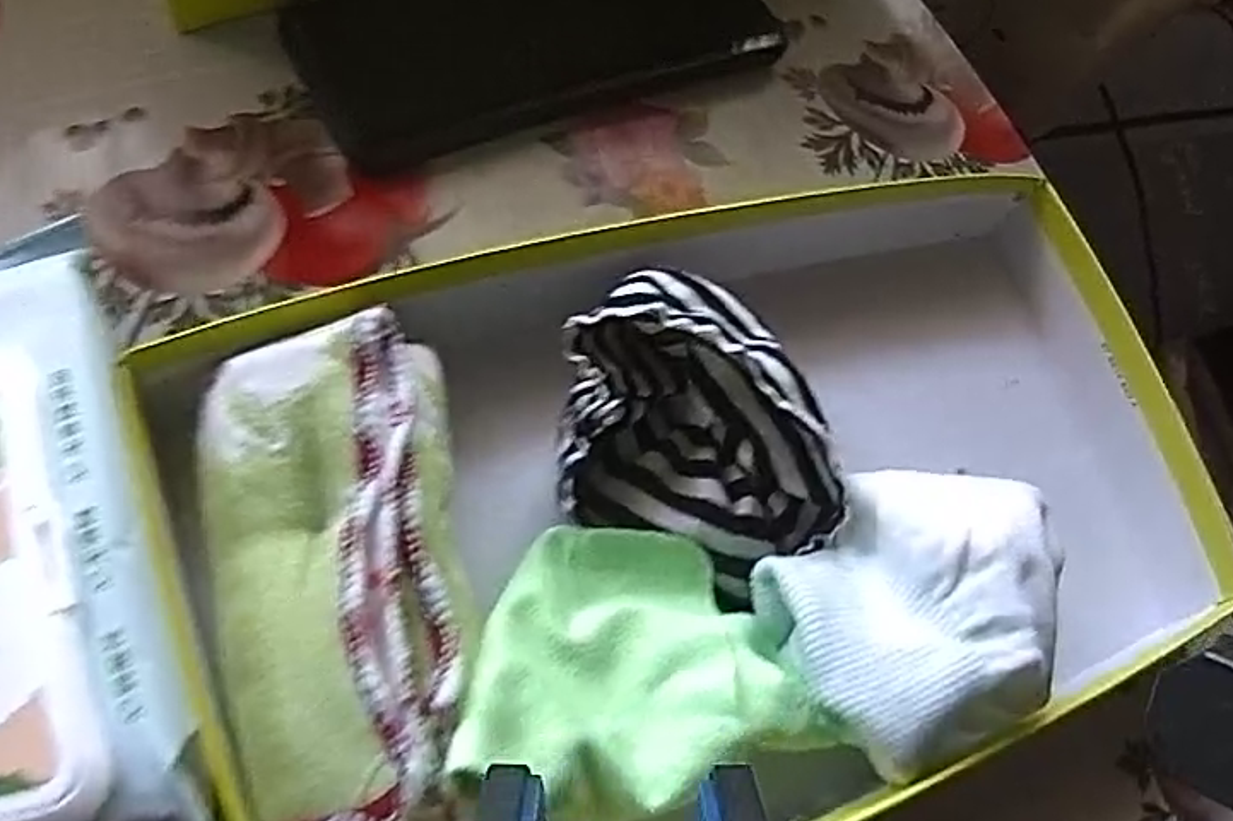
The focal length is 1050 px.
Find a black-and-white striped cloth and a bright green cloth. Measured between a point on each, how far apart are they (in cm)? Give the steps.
Black-and-white striped cloth: pixel (696, 430), depth ≈ 25.1 cm
Bright green cloth: pixel (619, 685), depth ≈ 22.8 cm
Offset in the image plane ≈ 6.1 cm
Depth offset = 25.1 − 22.8 = 2.3 cm
Distance = √(offset in the image plane² + depth offset²) = √(6.1² + 2.3²) = 6.5 cm
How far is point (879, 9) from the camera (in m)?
0.372
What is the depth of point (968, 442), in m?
0.302
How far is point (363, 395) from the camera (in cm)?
21.9
